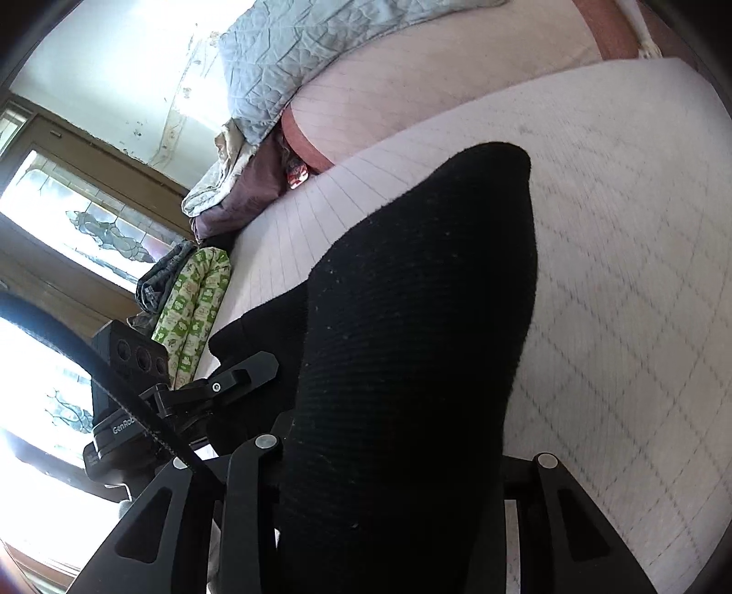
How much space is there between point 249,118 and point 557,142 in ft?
2.19

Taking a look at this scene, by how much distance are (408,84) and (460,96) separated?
0.309ft

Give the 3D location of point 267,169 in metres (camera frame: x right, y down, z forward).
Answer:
(-0.239, -0.370, 0.624)

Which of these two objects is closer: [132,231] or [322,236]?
[322,236]

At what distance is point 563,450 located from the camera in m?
0.12

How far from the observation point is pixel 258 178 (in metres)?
0.63

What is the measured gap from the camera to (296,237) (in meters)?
0.51

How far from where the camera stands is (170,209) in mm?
1119

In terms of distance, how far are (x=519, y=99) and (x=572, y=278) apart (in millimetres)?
295

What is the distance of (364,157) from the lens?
478mm

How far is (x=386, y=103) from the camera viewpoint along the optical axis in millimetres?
419

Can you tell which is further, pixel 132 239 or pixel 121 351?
pixel 132 239

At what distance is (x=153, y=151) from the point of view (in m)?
0.96

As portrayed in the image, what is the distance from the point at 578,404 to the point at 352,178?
1.551ft

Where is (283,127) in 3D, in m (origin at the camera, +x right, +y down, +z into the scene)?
(-0.194, -0.466, 0.572)

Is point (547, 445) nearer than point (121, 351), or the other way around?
point (547, 445)

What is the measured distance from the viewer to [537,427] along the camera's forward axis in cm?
13.8
